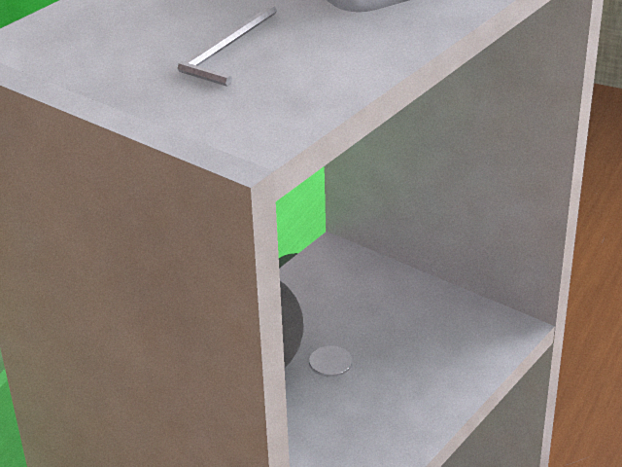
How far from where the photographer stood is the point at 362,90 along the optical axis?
44.3cm

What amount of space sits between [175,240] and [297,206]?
0.53 metres

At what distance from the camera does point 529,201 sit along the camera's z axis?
0.64 meters

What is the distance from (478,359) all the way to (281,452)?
0.21 m

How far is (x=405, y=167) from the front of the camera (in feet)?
2.25

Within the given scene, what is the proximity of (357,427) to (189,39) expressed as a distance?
0.753 ft

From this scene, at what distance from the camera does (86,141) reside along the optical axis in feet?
1.43

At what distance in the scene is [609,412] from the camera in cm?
94.9

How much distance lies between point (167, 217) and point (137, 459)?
0.471 ft

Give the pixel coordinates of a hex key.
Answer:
(219, 46)

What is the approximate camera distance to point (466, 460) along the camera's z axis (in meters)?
0.78

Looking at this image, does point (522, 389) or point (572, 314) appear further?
point (572, 314)

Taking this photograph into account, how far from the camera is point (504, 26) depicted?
50.1cm

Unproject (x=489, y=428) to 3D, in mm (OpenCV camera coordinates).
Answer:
(108, 118, 748)

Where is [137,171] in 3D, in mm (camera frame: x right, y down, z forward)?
(-60, -21, 426)

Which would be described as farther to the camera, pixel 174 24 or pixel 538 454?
pixel 538 454

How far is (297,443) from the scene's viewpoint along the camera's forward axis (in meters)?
0.61

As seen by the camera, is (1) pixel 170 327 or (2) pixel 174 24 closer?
(1) pixel 170 327
